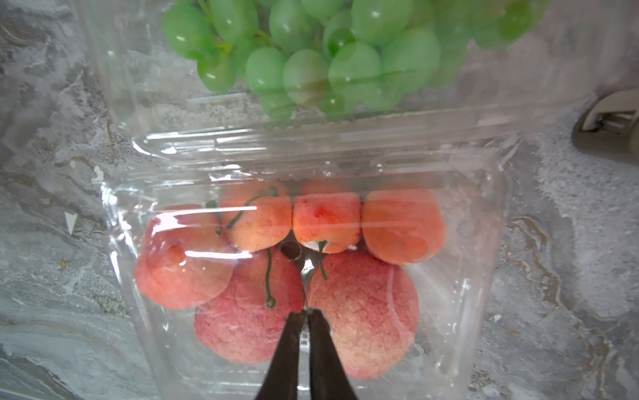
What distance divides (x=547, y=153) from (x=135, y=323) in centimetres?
34.5

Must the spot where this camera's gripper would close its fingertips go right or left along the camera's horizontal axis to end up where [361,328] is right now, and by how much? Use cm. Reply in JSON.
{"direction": "right", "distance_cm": 2.6}

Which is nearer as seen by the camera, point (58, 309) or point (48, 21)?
point (48, 21)

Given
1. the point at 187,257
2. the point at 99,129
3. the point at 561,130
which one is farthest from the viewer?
the point at 99,129

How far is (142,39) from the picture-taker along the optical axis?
0.137m

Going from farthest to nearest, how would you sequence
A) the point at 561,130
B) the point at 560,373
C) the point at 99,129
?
the point at 560,373 → the point at 99,129 → the point at 561,130

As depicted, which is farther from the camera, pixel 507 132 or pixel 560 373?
pixel 560 373

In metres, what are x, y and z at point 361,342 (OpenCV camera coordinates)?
(0.027, 0.066, 0.108)

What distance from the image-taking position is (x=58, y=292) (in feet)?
0.664

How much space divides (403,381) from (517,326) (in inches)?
4.11

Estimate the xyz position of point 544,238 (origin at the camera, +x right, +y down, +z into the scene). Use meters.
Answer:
(0.167, 0.027, 0.156)

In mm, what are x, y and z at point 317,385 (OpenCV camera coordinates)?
(3, 49, 62)

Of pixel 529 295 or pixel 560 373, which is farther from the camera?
pixel 560 373

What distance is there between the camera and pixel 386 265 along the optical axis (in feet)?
0.378

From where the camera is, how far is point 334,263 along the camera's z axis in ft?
0.385

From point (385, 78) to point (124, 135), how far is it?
0.172 m

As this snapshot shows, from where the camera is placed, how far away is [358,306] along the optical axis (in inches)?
4.28

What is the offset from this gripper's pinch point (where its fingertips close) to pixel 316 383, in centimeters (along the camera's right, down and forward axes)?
(0.2, -0.2, -3.3)

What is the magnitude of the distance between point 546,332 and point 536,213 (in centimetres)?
10.3

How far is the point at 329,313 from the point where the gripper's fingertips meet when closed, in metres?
0.019

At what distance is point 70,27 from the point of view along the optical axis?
0.138 meters

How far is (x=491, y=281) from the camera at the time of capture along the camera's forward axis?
6.60 inches

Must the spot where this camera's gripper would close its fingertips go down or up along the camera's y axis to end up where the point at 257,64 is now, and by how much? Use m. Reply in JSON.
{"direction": "up", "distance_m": 0.102}

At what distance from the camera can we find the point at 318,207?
0.375ft

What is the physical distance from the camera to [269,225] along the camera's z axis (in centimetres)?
11.4

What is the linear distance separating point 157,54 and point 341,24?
122mm

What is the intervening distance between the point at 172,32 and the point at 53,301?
0.261 meters
